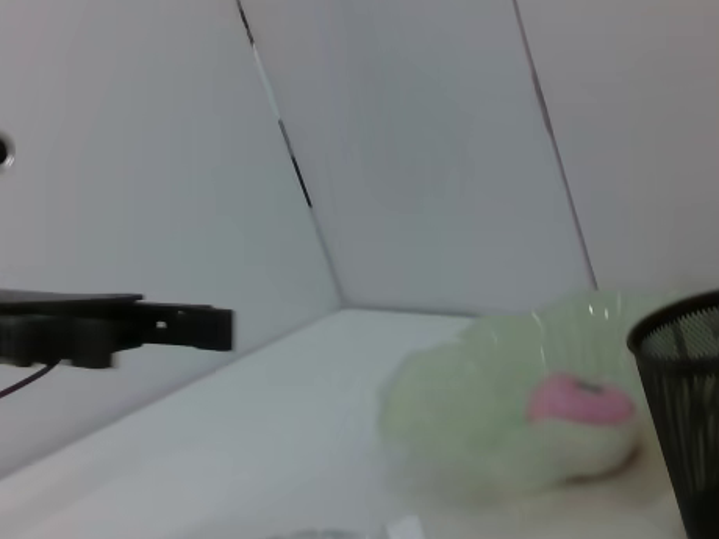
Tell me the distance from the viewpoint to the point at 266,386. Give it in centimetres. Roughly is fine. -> Approx. 90 cm.
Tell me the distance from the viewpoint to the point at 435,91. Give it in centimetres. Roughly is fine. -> Approx. 80 cm.
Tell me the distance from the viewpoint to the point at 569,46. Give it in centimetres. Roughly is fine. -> Approx. 67 cm.
